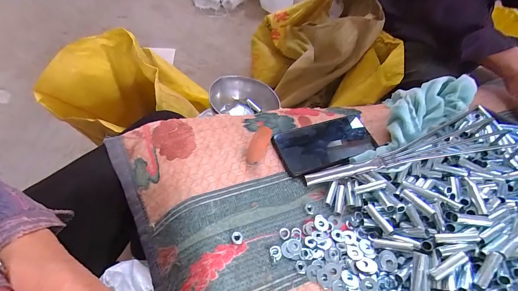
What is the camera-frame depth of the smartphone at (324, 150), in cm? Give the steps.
Edge pixels: (279, 157), (369, 133)
Physical span parallel to the image plane ≈ 14.6 cm
Span in pixels = √((369 − 279)² + (157 − 133)²) = 93 px
Focal length ≈ 260 px
Depth = focal length × physical span / span in pixels = 260 × 14.6 / 93 = 40.8 cm
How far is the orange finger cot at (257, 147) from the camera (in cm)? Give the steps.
Edge pixels: (268, 127), (250, 165)
Physical span parallel to the image plane ≈ 6.2 cm
Span in pixels = √((268 − 250)² + (165 − 127)²) = 42 px
Depth = focal length × physical span / span in pixels = 260 × 6.2 / 42 = 38.4 cm
